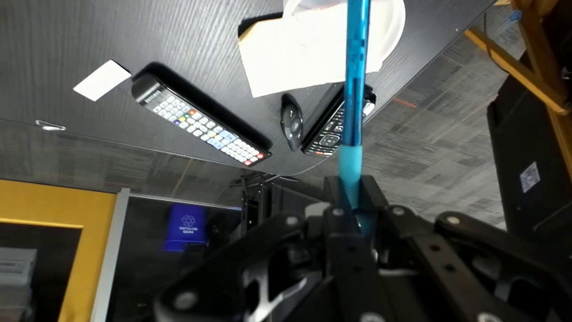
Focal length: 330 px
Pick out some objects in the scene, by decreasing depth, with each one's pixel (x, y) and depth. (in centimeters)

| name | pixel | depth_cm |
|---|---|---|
| blue recycling bin | [186, 224] | 252.8 |
| yellow cabinet | [91, 212] | 225.7 |
| black remote control | [323, 138] | 50.1 |
| black remote control | [151, 93] | 38.6 |
| white paper card | [108, 75] | 38.4 |

